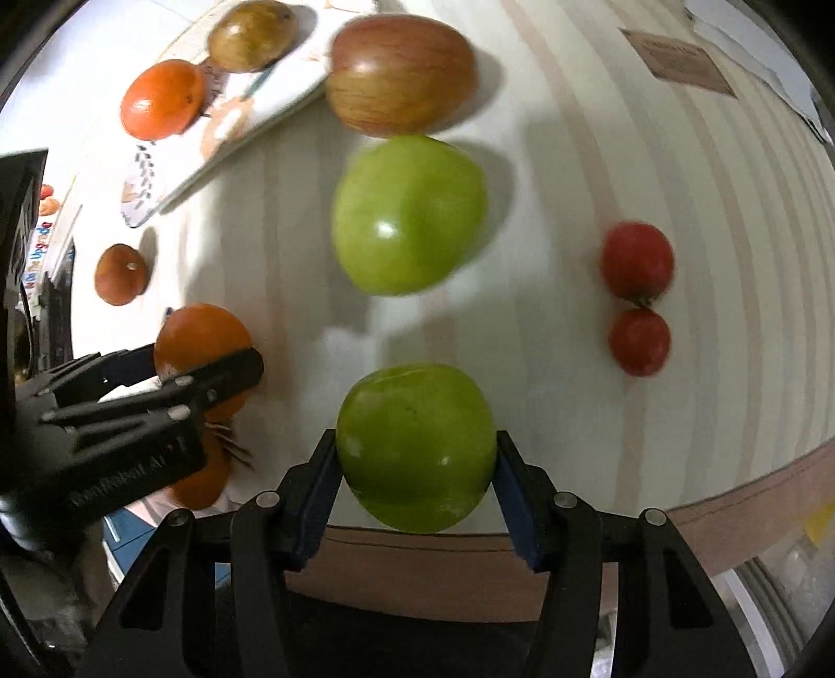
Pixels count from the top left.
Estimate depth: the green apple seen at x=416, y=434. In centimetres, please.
8.4 centimetres or so.
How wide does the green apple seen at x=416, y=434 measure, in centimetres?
Just about 4.7 centimetres.
